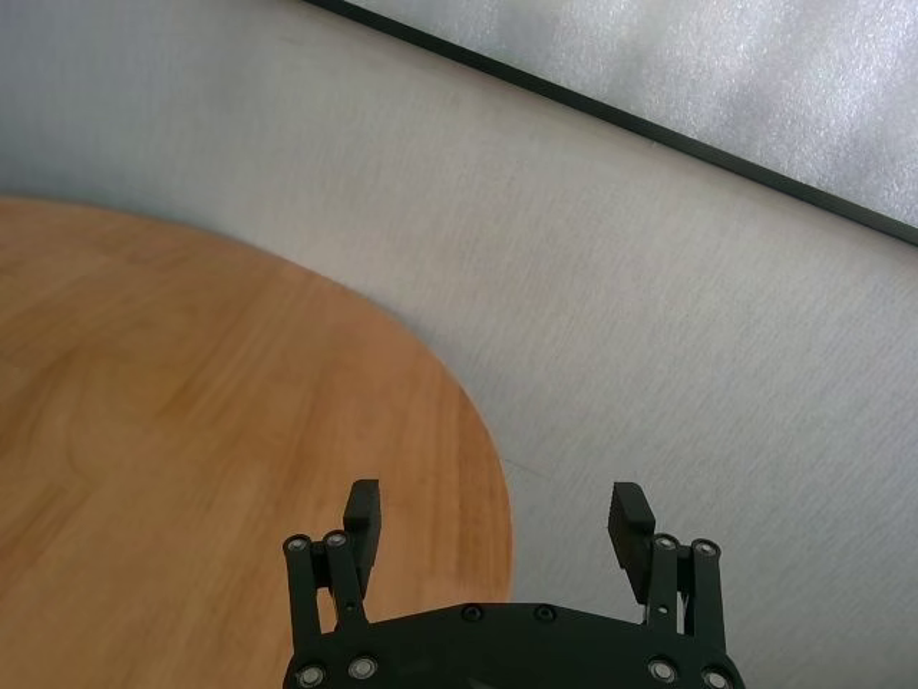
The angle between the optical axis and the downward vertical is 63°.
